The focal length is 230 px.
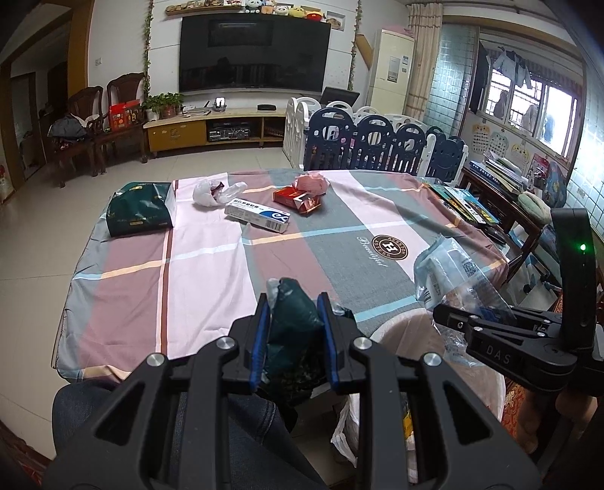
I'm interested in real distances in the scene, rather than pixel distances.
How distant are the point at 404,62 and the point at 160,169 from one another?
9.613 ft

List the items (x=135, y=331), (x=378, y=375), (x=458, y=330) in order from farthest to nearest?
(x=135, y=331) → (x=458, y=330) → (x=378, y=375)

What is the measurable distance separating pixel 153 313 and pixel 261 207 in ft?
0.997

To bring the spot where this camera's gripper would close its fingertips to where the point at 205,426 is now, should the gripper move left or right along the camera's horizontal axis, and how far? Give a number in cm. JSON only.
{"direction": "left", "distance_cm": 2.1}

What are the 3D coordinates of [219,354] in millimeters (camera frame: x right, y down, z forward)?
(-24, 38, 69)

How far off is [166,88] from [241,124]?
1057mm

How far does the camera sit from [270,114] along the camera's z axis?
211.4 cm

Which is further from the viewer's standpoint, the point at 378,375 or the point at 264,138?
the point at 264,138

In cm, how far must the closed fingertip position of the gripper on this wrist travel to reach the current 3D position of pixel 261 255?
28.7

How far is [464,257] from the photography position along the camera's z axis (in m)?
0.174

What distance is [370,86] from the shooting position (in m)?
2.271

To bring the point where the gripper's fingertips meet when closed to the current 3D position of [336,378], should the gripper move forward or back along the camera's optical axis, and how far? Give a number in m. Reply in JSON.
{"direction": "back", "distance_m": 0.067}

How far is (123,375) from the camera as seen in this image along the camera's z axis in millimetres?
200

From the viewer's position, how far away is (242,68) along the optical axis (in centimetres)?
199.4

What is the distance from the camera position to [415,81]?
210.3cm

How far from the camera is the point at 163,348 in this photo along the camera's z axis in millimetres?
251

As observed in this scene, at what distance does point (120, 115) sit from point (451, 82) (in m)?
3.746

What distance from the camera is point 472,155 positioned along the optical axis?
2774 millimetres

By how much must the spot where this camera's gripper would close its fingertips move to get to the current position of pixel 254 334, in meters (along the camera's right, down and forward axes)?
(-0.014, 0.000, -0.048)

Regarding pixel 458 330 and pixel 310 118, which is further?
pixel 310 118

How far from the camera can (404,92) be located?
2133 mm

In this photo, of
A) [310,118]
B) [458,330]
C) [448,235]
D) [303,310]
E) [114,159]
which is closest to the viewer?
[303,310]

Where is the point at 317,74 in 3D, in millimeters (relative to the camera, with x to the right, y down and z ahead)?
(302, -2019, 2238)

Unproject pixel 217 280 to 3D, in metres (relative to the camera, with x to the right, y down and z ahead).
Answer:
(-0.120, 0.062, 0.356)

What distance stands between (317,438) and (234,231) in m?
0.639

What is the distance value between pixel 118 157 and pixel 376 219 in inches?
115.83
